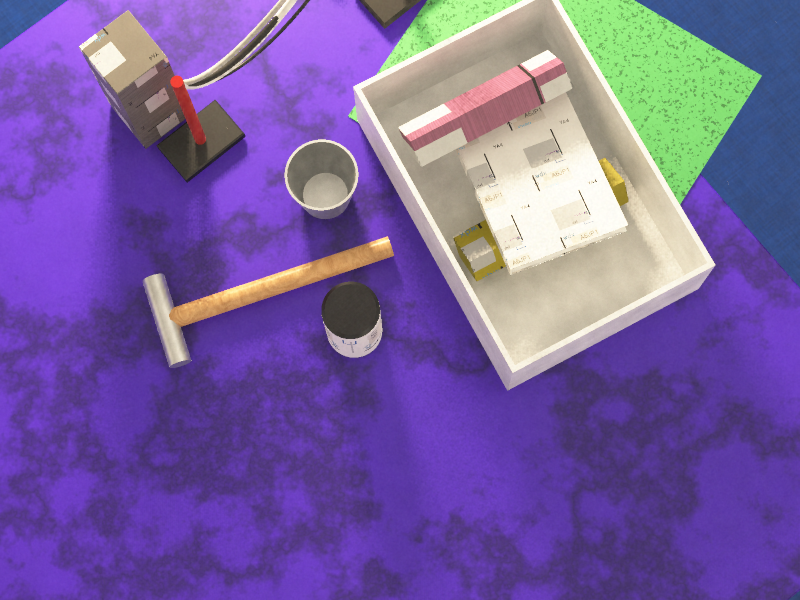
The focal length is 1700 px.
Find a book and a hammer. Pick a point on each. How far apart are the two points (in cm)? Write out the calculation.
Book: at (541, 186), depth ≈ 196.4 cm
Hammer: at (246, 294), depth ≈ 201.1 cm
Difference across the image ≈ 36.6 cm
Depth difference = 201.1 − 196.4 = 4.7 cm
Distance = √(difference across the image² + depth difference²) = √(36.6² + 4.7²) = 36.9 cm
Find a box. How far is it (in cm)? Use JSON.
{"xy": [134, 78], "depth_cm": 188.5}
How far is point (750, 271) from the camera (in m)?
2.035
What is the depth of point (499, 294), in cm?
202.8
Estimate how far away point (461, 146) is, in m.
1.987
